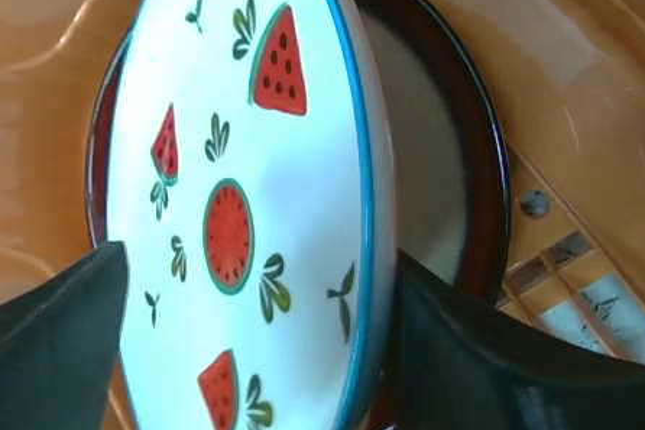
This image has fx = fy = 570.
Estimate the camera's range to the watermelon-patterned dish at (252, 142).
17.5 cm

